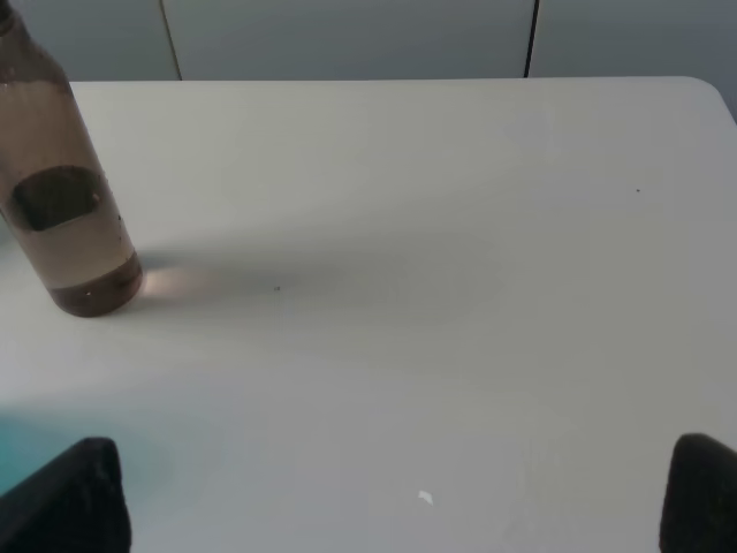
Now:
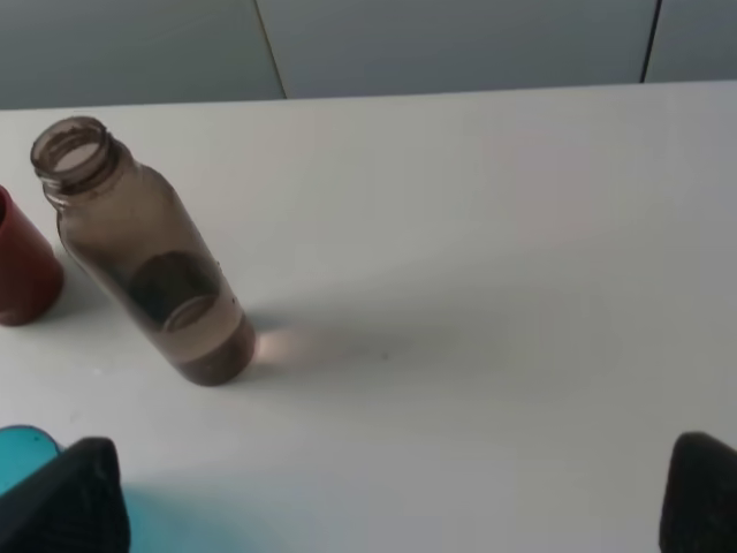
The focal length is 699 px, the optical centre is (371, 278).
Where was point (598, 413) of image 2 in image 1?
[487, 329]
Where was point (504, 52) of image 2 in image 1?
[398, 57]
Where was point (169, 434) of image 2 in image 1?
[41, 364]
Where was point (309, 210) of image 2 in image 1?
[205, 166]
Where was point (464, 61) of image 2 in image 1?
[361, 65]
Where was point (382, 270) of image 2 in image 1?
[278, 215]
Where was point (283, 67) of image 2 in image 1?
[186, 68]
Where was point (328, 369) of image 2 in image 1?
[219, 300]
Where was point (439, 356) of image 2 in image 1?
[333, 286]
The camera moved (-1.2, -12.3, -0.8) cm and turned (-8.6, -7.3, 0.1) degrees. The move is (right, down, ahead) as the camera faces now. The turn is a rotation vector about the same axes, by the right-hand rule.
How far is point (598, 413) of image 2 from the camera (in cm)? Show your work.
Match in image 1: (487, 329)
Lens distortion: small
Without the rotation = (487, 329) rotated by (8.6, 7.3, -0.1) degrees = (581, 223)
Parallax in y = 223 - 413 = -190 px
Pixels from centre = 223 - 278 = -55 px
Depth = (focal length * move down - pixels from centre * move ahead) / parallax = (699 * (-12.3) - (-55) * (-0.8)) / (-190) = (-8597.7 - 44) / (-190) = -8641.7 / (-190) = 45.5 cm
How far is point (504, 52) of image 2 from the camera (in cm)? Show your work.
Match in image 1: (398, 57)
Lens distortion: small
Without the rotation = (398, 57) rotated by (8.6, 7.3, -0.1) degrees = (492, -69)
Parallax in y = -69 - 52 = -121 px
Pixels from centre = -69 - 278 = -347 px
Depth = (focal length * move down - pixels from centre * move ahead) / parallax = (699 * (-12.3) - (-347) * (-0.8)) / (-121) = (-8597.7 - 277.6) / (-121) = -8875.3 / (-121) = 73.3 cm
